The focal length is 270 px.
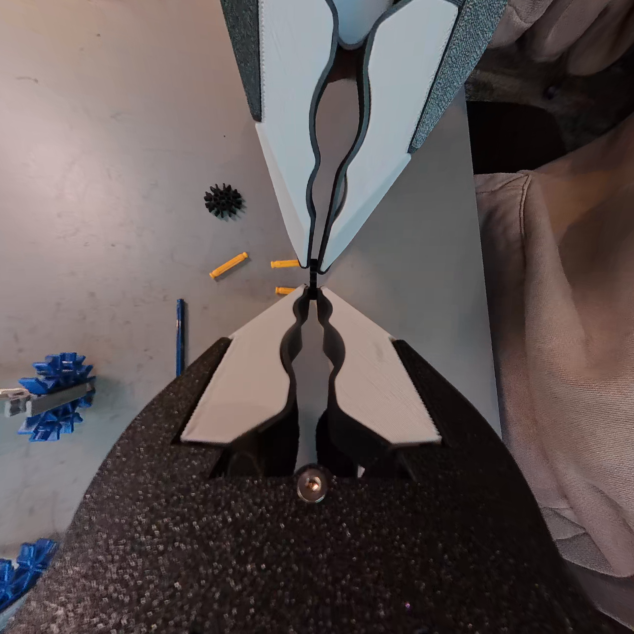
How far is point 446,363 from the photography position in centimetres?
17.6

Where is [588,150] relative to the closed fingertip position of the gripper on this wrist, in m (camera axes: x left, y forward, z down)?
(-0.231, 0.074, -0.128)

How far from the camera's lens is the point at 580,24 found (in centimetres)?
19.7

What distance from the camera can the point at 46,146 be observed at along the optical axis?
16.2cm

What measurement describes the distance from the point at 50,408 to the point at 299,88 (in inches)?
6.31

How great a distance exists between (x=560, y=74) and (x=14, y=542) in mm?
2320

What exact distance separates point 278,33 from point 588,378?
19.5cm

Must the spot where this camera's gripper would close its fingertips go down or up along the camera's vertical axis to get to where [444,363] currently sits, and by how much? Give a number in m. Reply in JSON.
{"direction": "down", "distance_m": 0.045}

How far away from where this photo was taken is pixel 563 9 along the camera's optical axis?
189 millimetres

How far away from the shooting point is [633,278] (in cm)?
12.6

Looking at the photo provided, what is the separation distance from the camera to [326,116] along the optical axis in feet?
0.662

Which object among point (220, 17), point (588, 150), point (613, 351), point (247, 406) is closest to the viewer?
point (247, 406)

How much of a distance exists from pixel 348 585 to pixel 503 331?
198 mm

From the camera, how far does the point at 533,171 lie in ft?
0.821

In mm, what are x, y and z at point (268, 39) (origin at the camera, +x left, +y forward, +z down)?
(16, 90, -93)

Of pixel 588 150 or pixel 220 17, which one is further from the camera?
pixel 588 150

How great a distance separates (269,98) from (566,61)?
30.9cm

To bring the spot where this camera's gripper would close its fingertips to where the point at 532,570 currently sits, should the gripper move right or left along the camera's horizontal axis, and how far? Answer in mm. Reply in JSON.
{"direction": "right", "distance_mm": 36}

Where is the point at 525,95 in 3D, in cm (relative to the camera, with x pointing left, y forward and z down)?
(-104.0, 132.8, -110.6)

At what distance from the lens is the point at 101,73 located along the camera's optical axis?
178 millimetres

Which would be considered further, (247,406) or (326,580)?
(247,406)

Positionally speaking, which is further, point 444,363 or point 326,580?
point 444,363

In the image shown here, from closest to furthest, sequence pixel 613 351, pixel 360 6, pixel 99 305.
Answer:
1. pixel 360 6
2. pixel 613 351
3. pixel 99 305

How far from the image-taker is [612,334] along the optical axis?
12.7 cm

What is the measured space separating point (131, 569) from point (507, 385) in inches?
8.20

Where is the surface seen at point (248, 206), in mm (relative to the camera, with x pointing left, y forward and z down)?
(46, 176, -73)

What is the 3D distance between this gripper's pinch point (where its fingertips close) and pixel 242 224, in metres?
0.070
